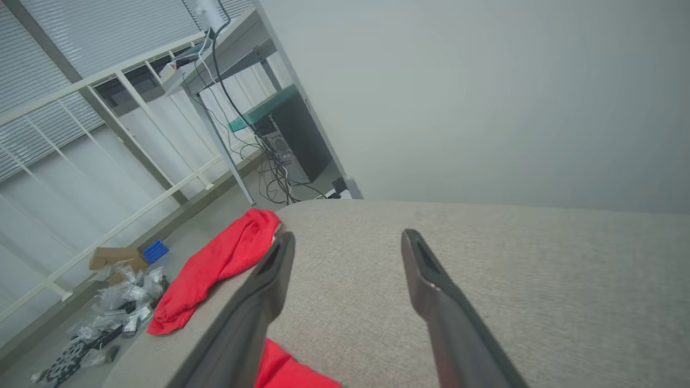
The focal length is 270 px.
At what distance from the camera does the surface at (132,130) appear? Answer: 1.577 meters
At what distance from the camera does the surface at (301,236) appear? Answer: 0.433 meters
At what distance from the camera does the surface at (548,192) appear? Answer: 0.500 meters
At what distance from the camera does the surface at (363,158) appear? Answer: 0.754 meters
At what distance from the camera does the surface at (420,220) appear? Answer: 0.344 meters
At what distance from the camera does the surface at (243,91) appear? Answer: 1.851 meters
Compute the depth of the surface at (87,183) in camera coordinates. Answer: 1.501 meters
